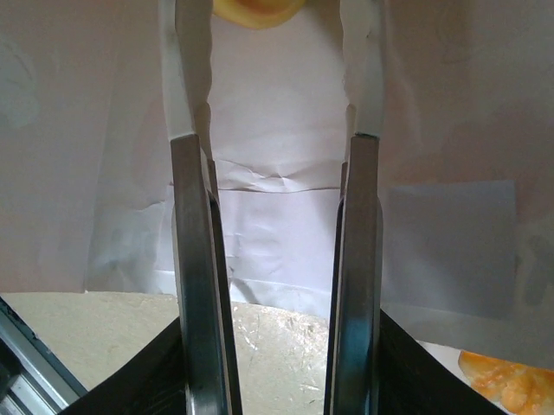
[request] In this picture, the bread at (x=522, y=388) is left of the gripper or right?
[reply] right
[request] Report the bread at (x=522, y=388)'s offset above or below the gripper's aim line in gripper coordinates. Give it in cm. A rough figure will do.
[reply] 7 centimeters down
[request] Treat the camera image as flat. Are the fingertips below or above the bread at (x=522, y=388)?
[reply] above
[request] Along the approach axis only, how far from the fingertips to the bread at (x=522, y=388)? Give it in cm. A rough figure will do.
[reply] 3 centimeters
